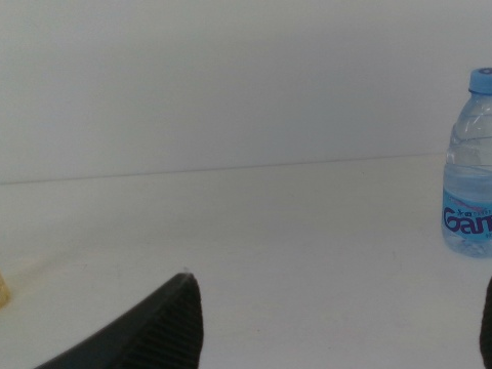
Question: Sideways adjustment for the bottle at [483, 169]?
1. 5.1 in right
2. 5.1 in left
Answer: 1

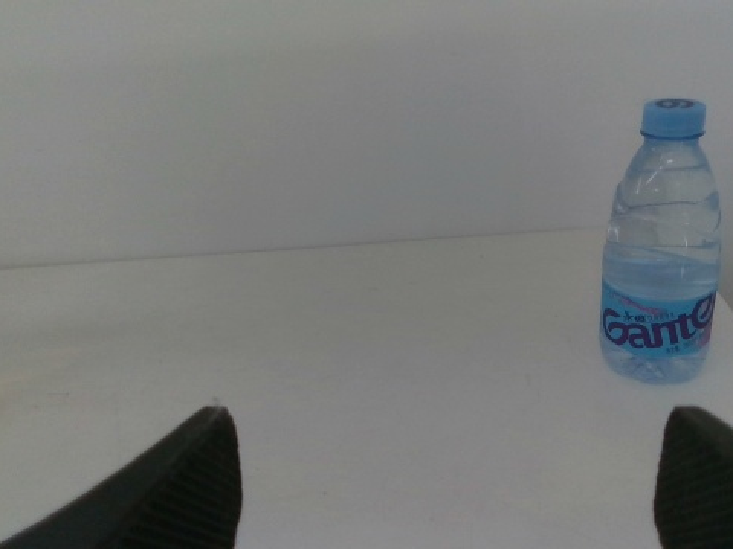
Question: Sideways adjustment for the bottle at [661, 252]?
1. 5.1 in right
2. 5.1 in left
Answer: 1

